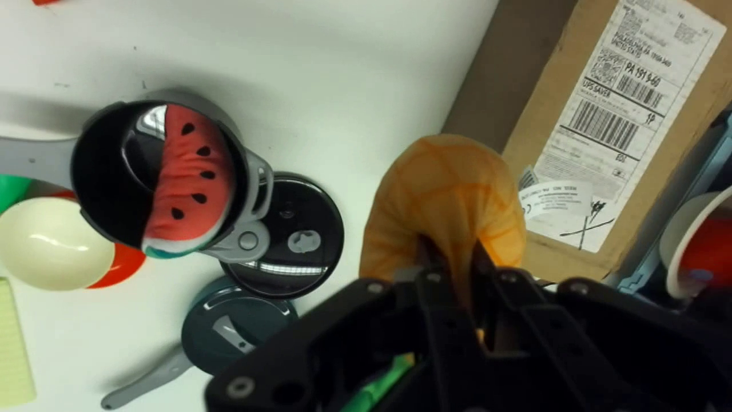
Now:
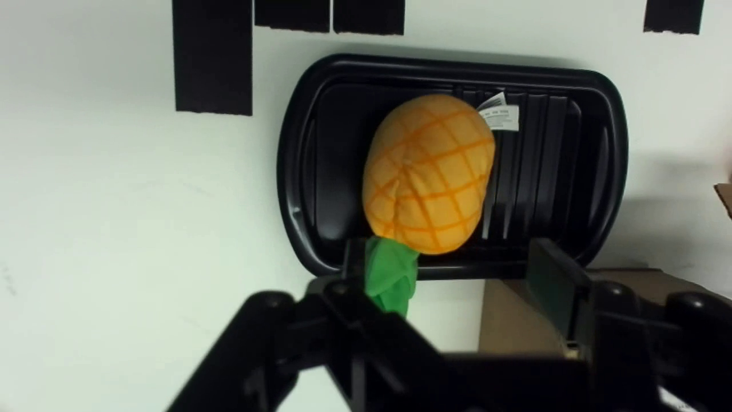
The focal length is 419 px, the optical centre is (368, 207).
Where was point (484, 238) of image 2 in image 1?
out of view
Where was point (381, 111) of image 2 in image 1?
out of view
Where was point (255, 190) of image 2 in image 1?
out of view
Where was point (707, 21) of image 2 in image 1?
out of view
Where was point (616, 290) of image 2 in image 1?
on the gripper
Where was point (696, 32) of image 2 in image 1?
out of view
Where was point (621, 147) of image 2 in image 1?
out of view
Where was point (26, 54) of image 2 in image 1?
out of view
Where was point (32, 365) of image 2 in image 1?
out of view
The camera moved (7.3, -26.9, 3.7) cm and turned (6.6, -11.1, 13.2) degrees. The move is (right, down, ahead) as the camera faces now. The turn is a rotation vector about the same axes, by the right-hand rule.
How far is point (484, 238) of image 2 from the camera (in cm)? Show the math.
Same point in image 1: out of view, so can't triangulate
Estimated depth: about 33.8 cm
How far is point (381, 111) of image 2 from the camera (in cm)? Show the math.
Same point in image 1: out of view, so can't triangulate
Estimated depth: about 30.2 cm
